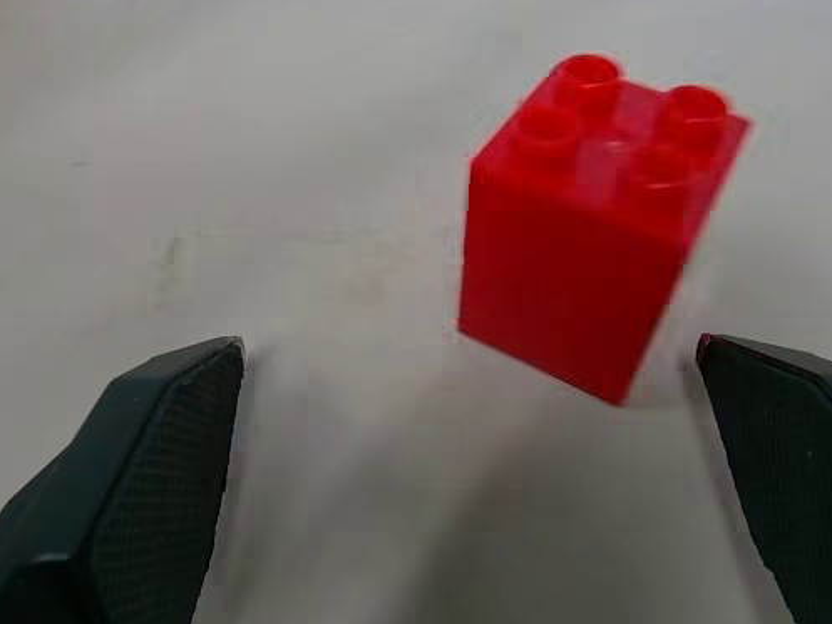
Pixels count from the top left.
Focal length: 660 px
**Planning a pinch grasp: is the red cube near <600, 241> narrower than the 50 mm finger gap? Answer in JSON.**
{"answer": true}

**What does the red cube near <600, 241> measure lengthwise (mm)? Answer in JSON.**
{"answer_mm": 47}

